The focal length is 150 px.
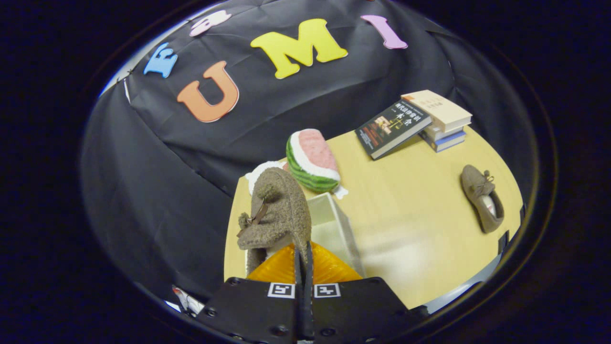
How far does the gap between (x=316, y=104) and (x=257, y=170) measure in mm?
445

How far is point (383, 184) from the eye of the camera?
1.406ft

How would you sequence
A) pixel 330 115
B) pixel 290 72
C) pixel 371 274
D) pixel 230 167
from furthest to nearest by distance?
1. pixel 230 167
2. pixel 330 115
3. pixel 290 72
4. pixel 371 274

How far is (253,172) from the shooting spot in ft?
1.827

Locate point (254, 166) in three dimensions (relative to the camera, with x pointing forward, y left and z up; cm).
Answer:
(89.4, 34.0, 5.1)

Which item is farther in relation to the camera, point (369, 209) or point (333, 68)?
point (333, 68)

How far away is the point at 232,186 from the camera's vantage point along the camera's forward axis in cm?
97.9

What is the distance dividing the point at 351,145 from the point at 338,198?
28.5 cm

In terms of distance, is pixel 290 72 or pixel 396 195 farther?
pixel 290 72

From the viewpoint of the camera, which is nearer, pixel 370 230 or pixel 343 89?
pixel 370 230

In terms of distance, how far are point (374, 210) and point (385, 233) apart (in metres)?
0.083

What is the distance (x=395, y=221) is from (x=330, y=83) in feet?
2.249

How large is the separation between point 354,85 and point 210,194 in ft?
3.629

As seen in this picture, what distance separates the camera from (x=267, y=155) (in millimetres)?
848

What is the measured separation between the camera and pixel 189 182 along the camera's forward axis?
2.376 ft

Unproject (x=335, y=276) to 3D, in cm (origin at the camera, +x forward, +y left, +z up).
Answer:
(8.1, -1.8, -8.0)

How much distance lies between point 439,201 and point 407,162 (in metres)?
0.192

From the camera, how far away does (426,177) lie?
37.0 cm

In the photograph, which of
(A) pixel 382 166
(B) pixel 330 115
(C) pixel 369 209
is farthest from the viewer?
(B) pixel 330 115

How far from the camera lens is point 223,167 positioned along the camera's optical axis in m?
0.864

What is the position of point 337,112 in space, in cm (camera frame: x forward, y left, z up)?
(70.5, -13.6, 35.4)

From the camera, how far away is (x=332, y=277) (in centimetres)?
8.0

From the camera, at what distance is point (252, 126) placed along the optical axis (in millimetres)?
714
